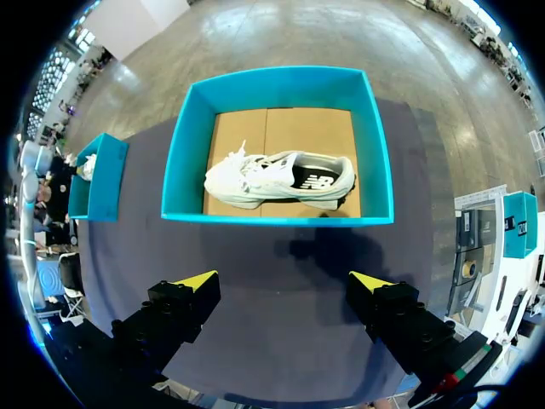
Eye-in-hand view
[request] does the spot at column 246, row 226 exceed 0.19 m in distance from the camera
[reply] Yes.
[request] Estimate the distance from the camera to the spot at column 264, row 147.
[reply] 0.394 m.
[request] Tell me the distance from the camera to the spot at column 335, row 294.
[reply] 0.348 m.
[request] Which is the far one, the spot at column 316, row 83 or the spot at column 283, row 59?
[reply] The spot at column 283, row 59.
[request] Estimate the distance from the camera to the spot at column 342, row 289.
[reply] 0.347 m.
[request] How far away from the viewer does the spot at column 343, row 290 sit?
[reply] 0.347 m.
